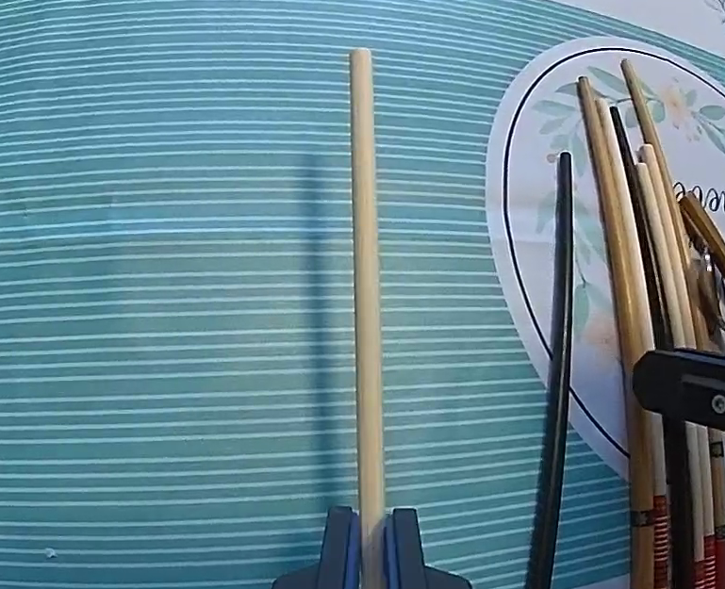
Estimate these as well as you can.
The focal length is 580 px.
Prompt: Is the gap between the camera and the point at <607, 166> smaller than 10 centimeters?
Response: No

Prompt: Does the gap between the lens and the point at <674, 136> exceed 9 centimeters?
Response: Yes

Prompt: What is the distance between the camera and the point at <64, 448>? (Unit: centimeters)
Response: 14.9 centimeters

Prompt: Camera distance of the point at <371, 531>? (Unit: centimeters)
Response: 12.1 centimeters

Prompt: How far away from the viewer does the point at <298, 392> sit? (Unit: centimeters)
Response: 16.6 centimeters

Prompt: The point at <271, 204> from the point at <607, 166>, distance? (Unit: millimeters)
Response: 128 millimeters

